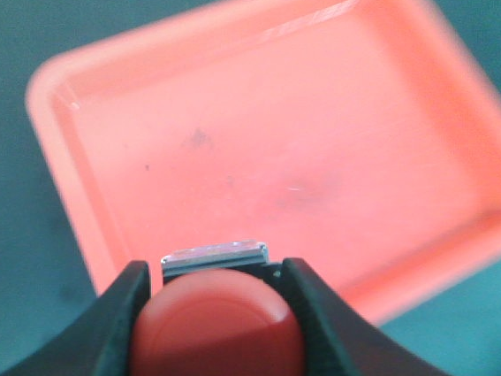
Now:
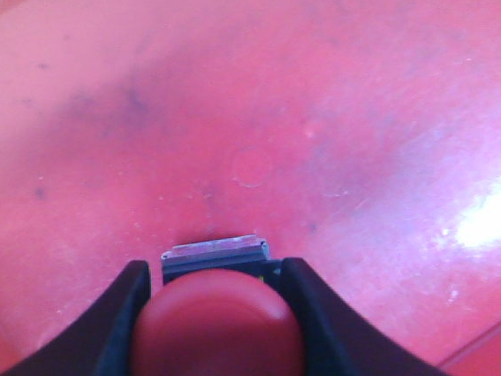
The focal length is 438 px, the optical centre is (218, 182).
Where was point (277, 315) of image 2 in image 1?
moved
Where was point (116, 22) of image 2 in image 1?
[196, 88]
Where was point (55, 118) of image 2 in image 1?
[157, 130]
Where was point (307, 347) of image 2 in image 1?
on the gripper
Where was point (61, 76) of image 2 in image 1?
[164, 110]
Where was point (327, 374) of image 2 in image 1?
on the gripper
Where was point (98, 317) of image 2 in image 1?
on the gripper
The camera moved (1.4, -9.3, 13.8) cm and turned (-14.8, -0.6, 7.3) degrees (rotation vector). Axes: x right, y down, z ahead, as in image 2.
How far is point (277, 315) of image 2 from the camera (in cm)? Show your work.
Match in image 1: it moved, so can't triangulate
Depth by eye ≈ 9.7 cm
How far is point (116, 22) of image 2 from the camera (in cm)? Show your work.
Match in image 1: (196, 88)
Lens distortion: small
Corrected for the turn = (196, 88) rotated by (14.8, 0.6, -7.3) degrees = (178, -36)
Parallax in x = 178 − 116 = 62 px
Pixels from centre = 178 − 218 = -40 px
Depth = (focal length × move right − pixels from centre × move ahead) ÷ parallax = (438 × 1.4 − (-40) × 13.8) ÷ 62 = (613.2 − (-552)) ÷ 62 = 1165.2 ÷ 62 = 18.8 cm
